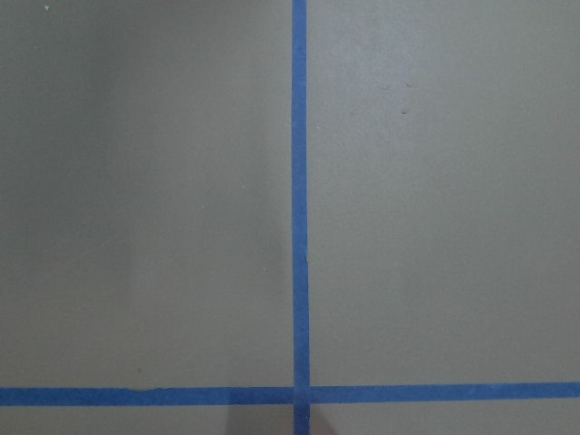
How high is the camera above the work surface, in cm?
27.0 centimeters.
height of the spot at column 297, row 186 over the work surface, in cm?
0.0 centimeters.
